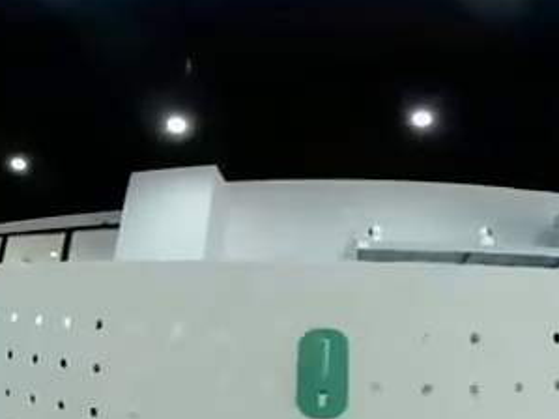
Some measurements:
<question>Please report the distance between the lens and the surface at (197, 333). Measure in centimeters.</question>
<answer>Roughly 19.5 centimeters from the viewpoint.</answer>
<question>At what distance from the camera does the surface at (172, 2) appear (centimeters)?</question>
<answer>Roughly 204.6 centimeters from the viewpoint.</answer>
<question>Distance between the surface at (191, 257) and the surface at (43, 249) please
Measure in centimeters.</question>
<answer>Around 219.8 centimeters, point to point.</answer>
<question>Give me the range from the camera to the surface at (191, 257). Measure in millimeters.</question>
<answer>Estimated at 2584 millimeters.</answer>
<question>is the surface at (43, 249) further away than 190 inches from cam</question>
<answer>no</answer>
